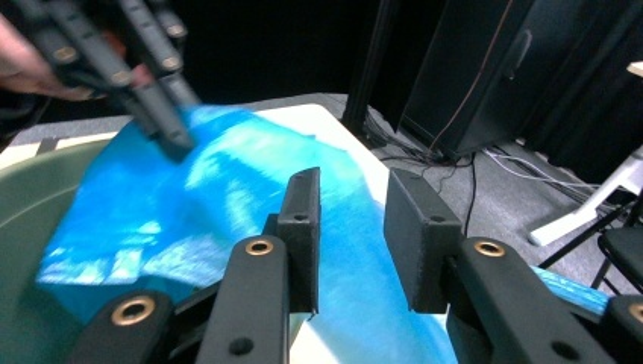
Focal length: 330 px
Q1. How far does the camera sit from the spot at pixel (x=472, y=337)? Reply in plain English.
A1. It's 0.2 ft away.

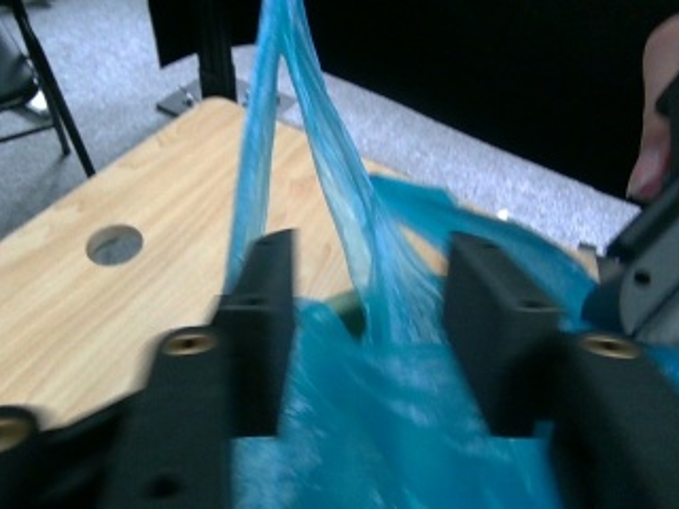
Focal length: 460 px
Q2. How far does the camera sit from the spot at pixel (x=590, y=355)? Reply in plain English.
A2. It's 0.2 ft away.

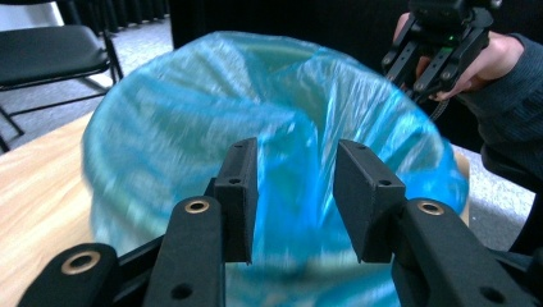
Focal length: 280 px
Q3. How far does the camera sit from the spot at pixel (x=384, y=96)? Reply in plain English.
A3. It's 0.7 ft away.

